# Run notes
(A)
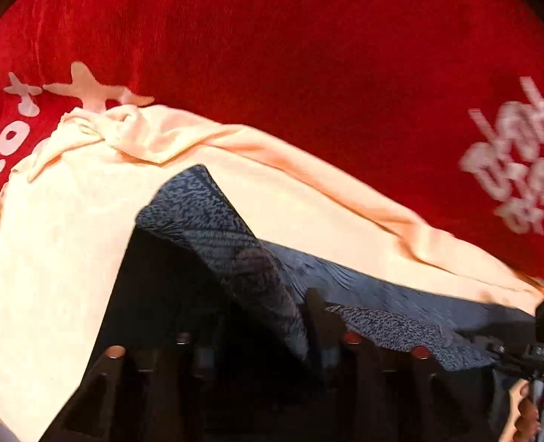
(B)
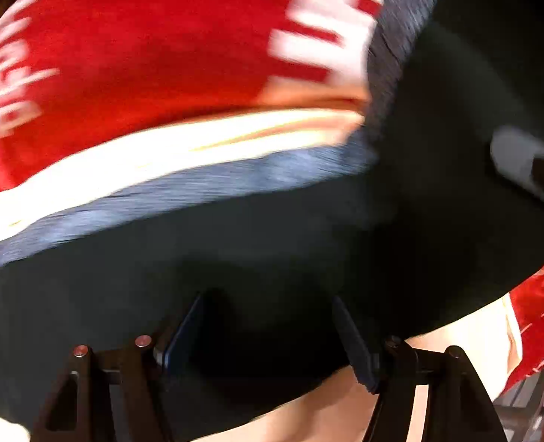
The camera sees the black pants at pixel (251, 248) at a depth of 163 mm.
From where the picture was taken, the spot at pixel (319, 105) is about 245 mm away.
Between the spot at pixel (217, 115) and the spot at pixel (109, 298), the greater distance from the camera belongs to the spot at pixel (217, 115).
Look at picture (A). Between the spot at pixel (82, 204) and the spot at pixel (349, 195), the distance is 221 mm.
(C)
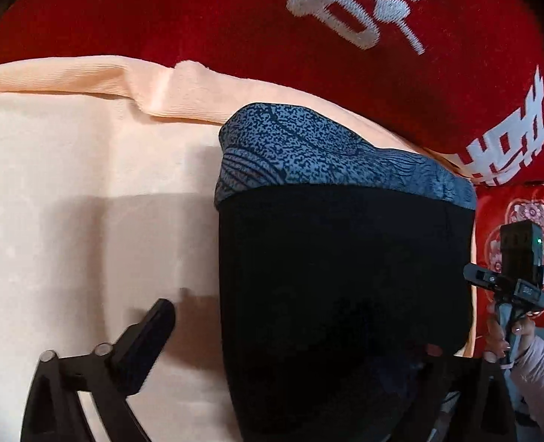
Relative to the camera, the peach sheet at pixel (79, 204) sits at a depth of 108 mm.
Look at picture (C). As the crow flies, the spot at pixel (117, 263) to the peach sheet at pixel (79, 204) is 47 mm.
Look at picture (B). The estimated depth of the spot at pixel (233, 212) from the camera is 171 mm.
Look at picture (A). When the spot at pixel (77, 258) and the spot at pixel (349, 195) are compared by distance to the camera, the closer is the spot at pixel (77, 258).
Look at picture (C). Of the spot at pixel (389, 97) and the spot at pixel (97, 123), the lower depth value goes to the spot at pixel (97, 123).
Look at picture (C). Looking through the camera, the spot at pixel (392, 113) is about 196 mm away.
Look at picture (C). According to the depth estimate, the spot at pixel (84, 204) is 110 mm from the camera.
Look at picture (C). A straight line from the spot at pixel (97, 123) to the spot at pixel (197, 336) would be 166 mm long.
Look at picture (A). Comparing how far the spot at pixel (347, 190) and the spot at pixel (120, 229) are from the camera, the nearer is the spot at pixel (120, 229).
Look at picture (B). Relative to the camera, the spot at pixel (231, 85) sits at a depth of 190 mm.
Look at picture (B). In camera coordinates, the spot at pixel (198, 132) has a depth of 209 mm.
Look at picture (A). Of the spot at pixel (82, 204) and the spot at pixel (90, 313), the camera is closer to the spot at pixel (90, 313).
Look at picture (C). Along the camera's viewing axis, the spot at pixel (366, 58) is 131 mm out.
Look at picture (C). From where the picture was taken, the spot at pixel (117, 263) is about 117 mm away.
